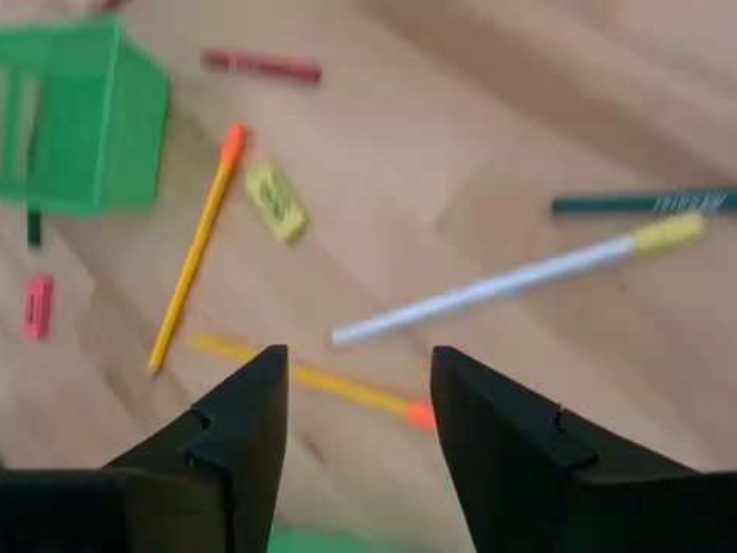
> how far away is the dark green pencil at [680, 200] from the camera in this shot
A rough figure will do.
Around 22 centimeters
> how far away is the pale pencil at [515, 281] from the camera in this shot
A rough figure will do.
Around 24 centimeters
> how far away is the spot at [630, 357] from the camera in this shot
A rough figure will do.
Around 23 centimeters
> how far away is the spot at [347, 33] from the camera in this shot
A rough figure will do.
Around 27 centimeters
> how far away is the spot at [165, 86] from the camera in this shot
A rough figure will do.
Around 31 centimeters
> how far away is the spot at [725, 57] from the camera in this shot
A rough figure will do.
Around 22 centimeters
